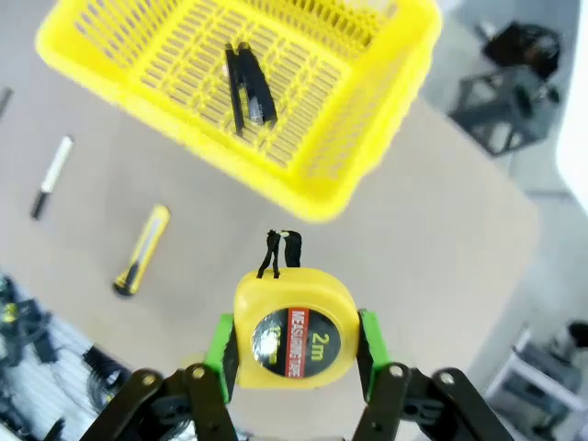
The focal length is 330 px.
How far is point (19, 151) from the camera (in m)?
0.395
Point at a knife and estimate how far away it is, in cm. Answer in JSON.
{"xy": [141, 252], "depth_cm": 43.1}
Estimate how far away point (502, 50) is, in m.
1.317
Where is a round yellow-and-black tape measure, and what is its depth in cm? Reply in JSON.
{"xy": [294, 333], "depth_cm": 12.5}
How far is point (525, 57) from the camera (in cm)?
123.5
